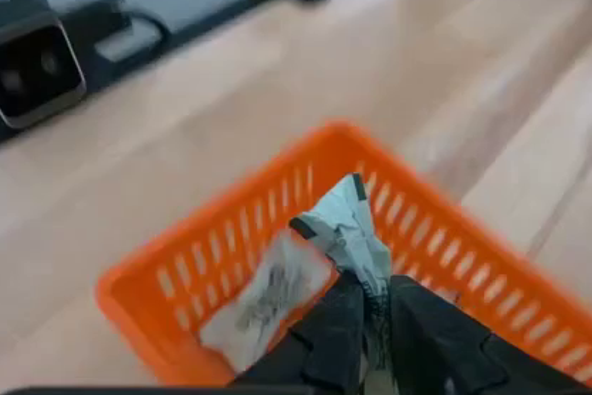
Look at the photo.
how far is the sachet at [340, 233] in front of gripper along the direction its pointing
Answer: Approx. 0.7 centimeters.
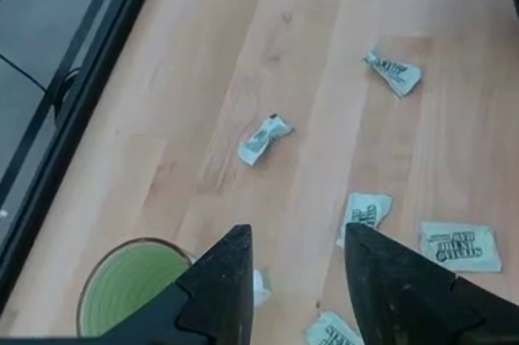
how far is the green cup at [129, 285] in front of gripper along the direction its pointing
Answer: Approx. 13.7 centimeters.
